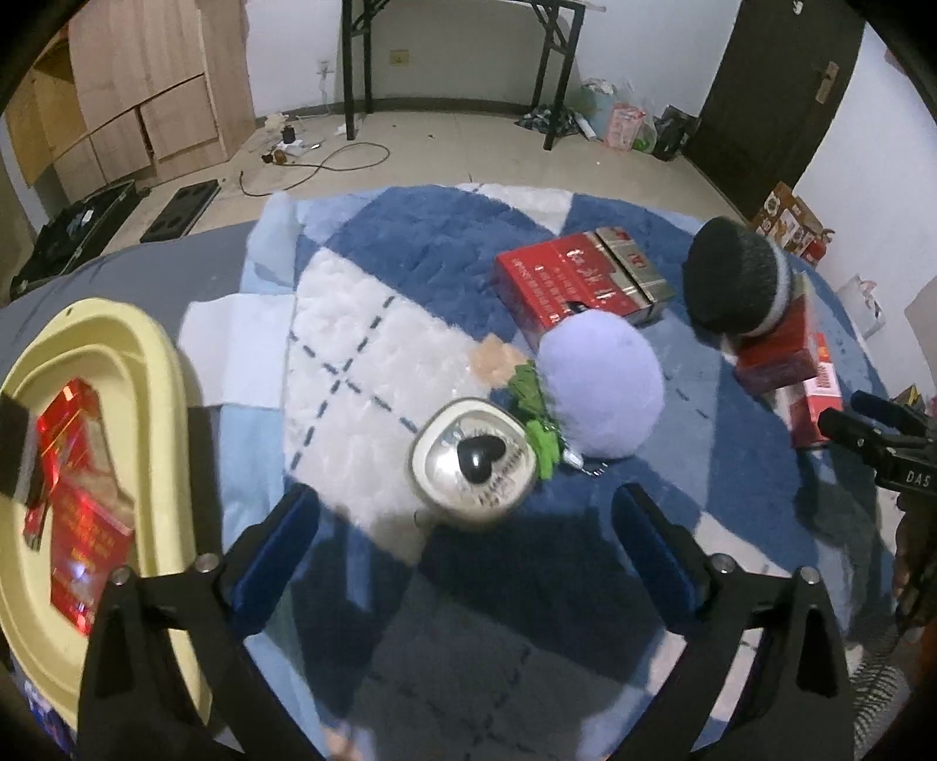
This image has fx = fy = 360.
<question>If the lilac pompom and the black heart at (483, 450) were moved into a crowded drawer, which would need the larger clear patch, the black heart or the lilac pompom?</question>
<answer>the lilac pompom</answer>
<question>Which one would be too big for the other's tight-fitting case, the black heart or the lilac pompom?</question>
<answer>the lilac pompom</answer>
